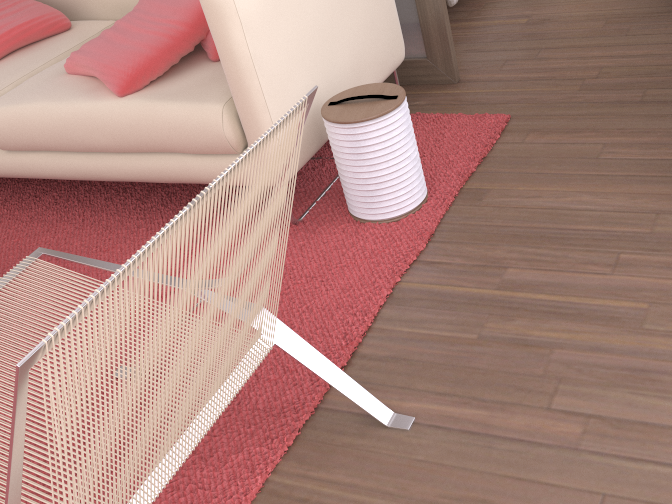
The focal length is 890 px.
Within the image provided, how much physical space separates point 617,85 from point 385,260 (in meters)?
1.14

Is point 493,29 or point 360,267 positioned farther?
point 493,29

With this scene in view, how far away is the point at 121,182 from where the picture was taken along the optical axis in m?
3.18

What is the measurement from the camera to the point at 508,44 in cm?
343

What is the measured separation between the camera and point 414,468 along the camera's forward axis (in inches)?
67.6

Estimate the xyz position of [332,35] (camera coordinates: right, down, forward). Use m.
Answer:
(-0.01, -0.64, 2.63)

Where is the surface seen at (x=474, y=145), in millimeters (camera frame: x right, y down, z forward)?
(435, -334, 2760)

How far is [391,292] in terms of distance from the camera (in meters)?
2.23

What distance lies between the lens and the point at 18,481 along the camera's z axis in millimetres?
1177

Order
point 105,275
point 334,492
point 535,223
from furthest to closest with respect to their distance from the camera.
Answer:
point 105,275 > point 535,223 > point 334,492

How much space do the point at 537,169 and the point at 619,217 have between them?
0.38 metres

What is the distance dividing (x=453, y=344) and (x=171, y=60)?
1.24 metres

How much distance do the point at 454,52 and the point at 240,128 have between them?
3.57 feet

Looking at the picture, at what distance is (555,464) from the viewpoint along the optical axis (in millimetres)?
1632

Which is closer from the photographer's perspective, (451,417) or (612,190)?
(451,417)

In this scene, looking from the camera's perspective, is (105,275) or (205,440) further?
(105,275)

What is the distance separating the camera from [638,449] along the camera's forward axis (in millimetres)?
1608

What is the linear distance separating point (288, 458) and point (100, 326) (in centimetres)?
84

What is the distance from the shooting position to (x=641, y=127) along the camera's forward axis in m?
2.62

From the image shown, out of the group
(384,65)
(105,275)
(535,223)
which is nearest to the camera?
(535,223)

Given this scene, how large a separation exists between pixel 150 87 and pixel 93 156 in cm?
32

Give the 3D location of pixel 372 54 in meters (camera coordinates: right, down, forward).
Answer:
(0.12, -0.63, 2.84)

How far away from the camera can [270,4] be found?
2351 millimetres
